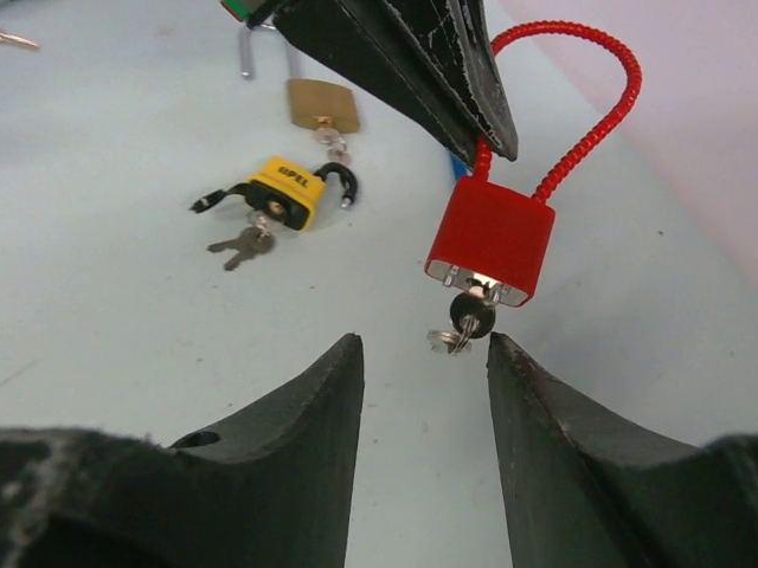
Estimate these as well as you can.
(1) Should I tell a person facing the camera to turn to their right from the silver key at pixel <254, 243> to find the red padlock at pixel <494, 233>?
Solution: No
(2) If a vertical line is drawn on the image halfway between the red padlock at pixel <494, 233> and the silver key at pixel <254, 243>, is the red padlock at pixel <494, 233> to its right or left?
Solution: Right
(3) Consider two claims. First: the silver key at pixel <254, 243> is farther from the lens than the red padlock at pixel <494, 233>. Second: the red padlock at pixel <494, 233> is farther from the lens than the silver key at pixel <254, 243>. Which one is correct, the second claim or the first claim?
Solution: The first claim
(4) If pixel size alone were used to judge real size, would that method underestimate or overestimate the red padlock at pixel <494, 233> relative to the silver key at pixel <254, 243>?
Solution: Overestimate
